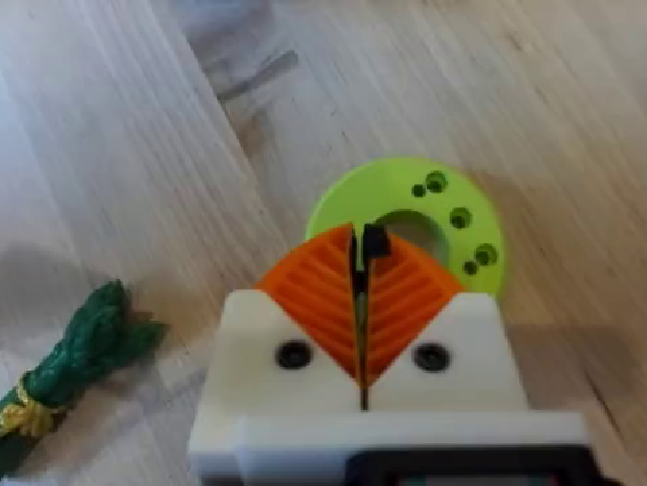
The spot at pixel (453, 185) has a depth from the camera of 224 millimetres.
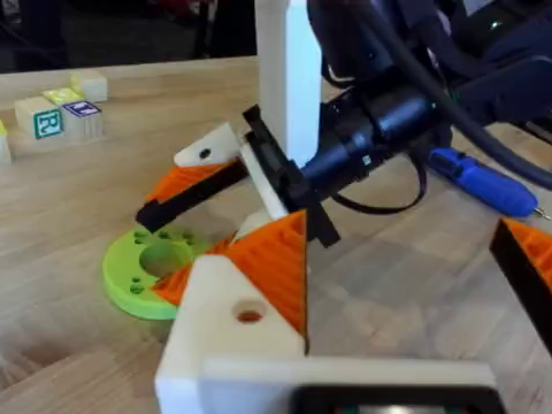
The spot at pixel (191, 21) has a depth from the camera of 3433 millimetres.
